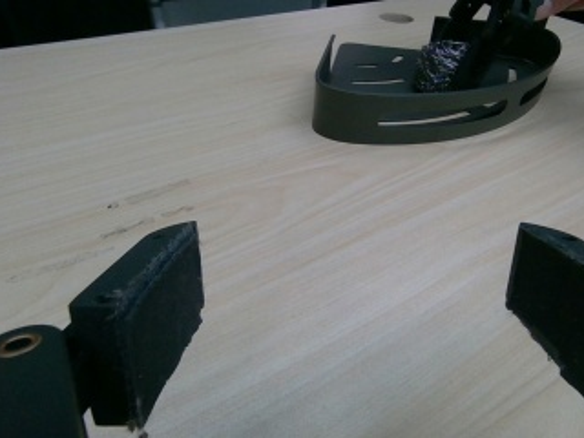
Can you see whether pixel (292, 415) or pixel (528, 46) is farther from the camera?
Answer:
pixel (528, 46)
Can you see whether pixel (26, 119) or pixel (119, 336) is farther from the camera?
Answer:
pixel (26, 119)
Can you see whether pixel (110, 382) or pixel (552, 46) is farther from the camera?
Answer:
pixel (552, 46)
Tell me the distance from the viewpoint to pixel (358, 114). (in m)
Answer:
0.286 meters
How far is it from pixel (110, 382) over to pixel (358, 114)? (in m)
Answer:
0.254 meters
